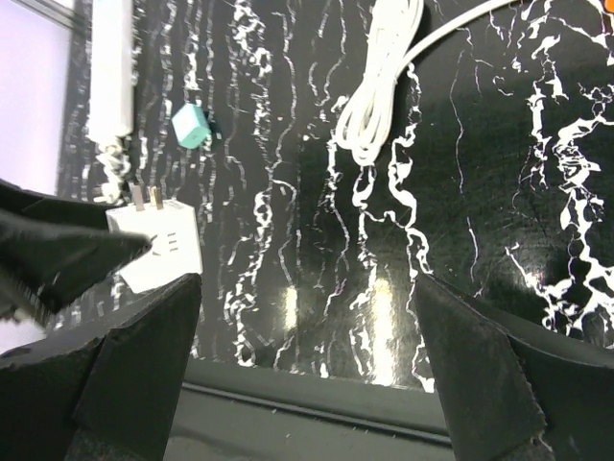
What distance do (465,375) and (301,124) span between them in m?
0.37

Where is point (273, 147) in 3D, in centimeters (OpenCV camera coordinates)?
(-4.4, -10.4, 44.7)

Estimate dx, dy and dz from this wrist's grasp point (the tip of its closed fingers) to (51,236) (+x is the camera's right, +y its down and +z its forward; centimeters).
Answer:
(-16.4, -1.8, 8.9)

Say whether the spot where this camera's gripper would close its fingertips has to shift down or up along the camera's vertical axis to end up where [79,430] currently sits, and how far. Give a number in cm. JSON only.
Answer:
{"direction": "down", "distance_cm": 1.9}

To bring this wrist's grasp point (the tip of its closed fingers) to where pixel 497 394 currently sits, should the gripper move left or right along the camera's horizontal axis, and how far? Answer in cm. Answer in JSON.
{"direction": "right", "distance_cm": 4.4}

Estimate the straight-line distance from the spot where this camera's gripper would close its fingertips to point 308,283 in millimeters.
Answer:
254

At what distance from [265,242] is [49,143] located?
2.095 ft

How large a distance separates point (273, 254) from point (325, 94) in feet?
0.62

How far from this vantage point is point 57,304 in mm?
255

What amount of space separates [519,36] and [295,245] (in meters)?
0.28

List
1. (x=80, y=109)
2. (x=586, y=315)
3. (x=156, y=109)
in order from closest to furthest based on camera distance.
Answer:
(x=586, y=315)
(x=156, y=109)
(x=80, y=109)

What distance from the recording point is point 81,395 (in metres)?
0.07

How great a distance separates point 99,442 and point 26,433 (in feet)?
0.07

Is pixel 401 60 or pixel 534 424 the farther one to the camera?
pixel 401 60

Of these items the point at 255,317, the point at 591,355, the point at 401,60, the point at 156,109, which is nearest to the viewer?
the point at 591,355

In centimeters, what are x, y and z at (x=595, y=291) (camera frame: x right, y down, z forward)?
(20.6, 4.1, 26.9)

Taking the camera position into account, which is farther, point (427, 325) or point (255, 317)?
point (255, 317)

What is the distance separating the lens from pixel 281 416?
398mm

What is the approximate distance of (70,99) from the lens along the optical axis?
2.472 ft

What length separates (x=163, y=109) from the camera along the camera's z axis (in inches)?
22.75

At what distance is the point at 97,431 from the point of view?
7.8cm

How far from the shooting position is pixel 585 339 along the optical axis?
269mm

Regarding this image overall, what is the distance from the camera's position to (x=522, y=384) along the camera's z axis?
0.244 feet

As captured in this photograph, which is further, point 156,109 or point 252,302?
point 156,109

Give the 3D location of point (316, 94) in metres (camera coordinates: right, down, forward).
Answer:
(0.006, -0.158, 0.423)

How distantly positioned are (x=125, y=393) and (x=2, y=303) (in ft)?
0.70

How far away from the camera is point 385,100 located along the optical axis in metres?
0.35
